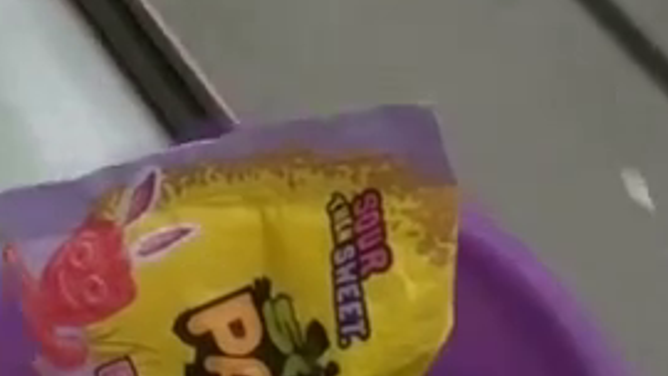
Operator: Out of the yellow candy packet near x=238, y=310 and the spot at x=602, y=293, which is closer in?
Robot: the yellow candy packet near x=238, y=310
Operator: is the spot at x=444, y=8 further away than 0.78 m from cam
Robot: yes
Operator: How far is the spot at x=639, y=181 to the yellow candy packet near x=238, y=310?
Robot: approx. 1.446 m
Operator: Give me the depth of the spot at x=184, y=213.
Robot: approx. 0.108 m
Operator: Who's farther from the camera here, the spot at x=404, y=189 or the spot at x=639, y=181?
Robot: the spot at x=639, y=181
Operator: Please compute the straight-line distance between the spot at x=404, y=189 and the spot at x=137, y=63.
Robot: approx. 0.261 m
